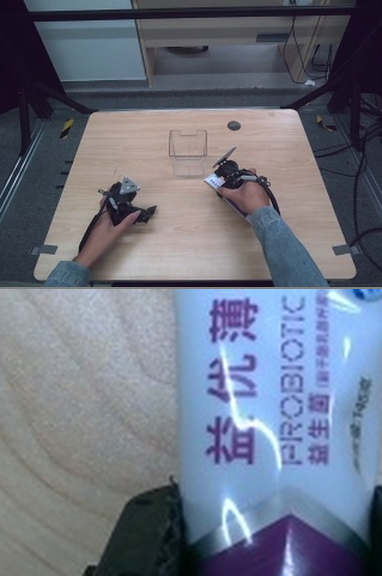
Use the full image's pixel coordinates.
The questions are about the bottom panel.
Please compare the toothpaste tube @ (x=279, y=377) and point (x=115, y=330) and say which is nearer to the camera. Answer in a sentence. Pretty sure it's the toothpaste tube @ (x=279, y=377).
If I drew a straight line from the toothpaste tube @ (x=279, y=377) to point (x=208, y=348), how long would it be? Answer in a sentence. It's about 1.3 cm.
How far is point (x=369, y=529) to point (x=115, y=407)? Tell me briefly. Straight line: 5.6 cm.
